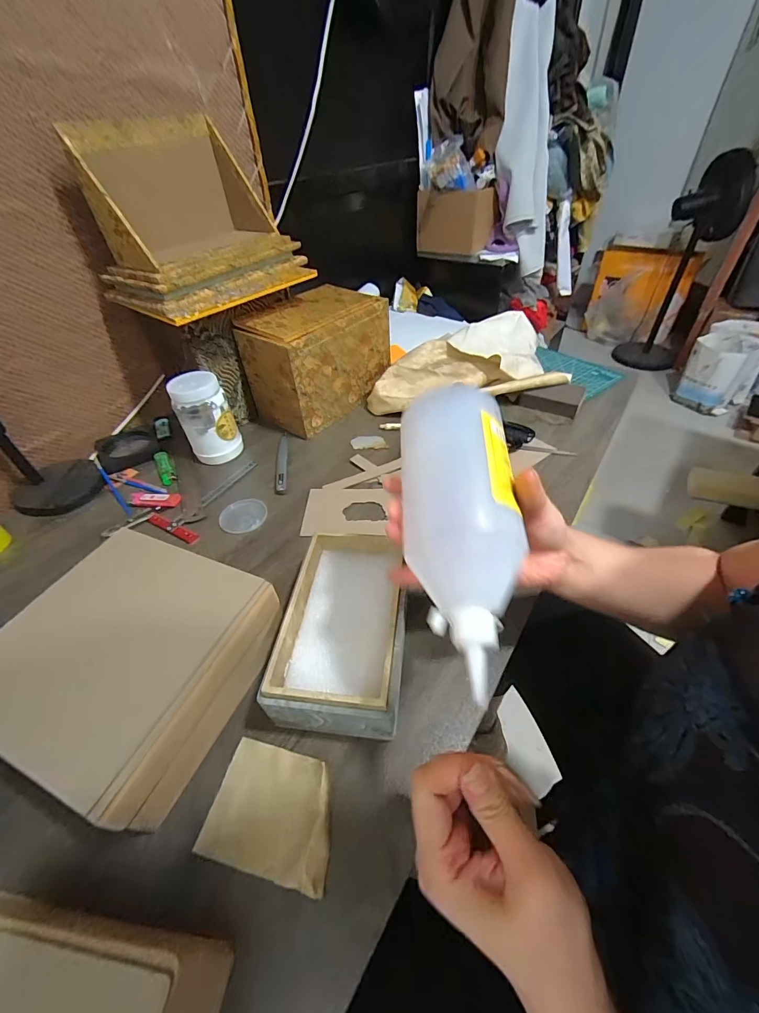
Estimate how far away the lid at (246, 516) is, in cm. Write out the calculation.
Edges: (218, 516), (267, 516)
Actual size across the line of sight ≈ 6.8 cm
Size in pixels = 267 - 218 = 49 px
Focal length ≈ 390 px
Distance = focal length · actual size / size in pixels = 390 · 6.8 / 49 = 54.1 cm
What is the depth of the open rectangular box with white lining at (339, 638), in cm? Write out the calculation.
Edges: (330, 535), (330, 735)
Actual size across the line of sight ≈ 19.5 cm
Size in pixels = 735 - 535 = 200 px
Distance = focal length · actual size / size in pixels = 390 · 19.5 / 200 = 38.0 cm
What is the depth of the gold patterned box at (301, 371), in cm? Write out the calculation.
Edges: (234, 340), (389, 340)
Actual size across the line of sight ≈ 27.9 cm
Size in pixels = 389 - 234 = 155 px
Distance = focal length · actual size / size in pixels = 390 · 27.9 / 155 = 70.2 cm
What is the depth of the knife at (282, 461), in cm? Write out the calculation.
Edges: (283, 435), (280, 495)
Actual size across the line of sight ≈ 9.7 cm
Size in pixels = √((283 - 280)² + (495 - 435)²) = 60 px
Distance = focal length · actual size / size in pixels = 390 · 9.7 / 60 = 63.0 cm
